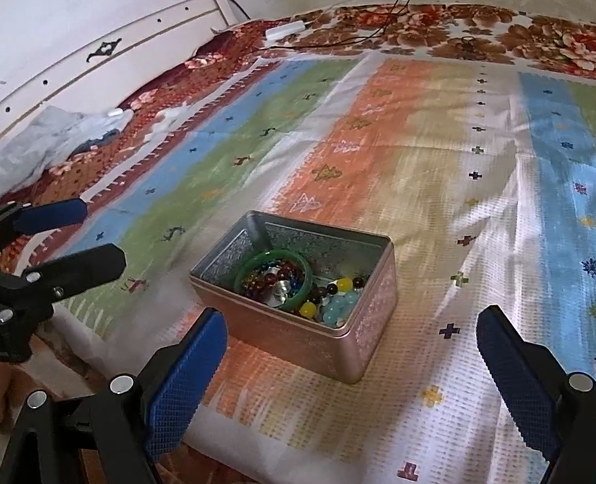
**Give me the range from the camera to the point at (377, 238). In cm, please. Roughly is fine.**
25 centimeters

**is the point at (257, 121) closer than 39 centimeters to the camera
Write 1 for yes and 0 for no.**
0

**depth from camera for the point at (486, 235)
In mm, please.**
306 millimeters

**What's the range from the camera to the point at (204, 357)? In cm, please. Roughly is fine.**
10 centimeters

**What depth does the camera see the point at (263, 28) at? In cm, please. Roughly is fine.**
109 centimeters

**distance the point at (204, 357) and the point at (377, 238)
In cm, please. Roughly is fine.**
18 centimeters

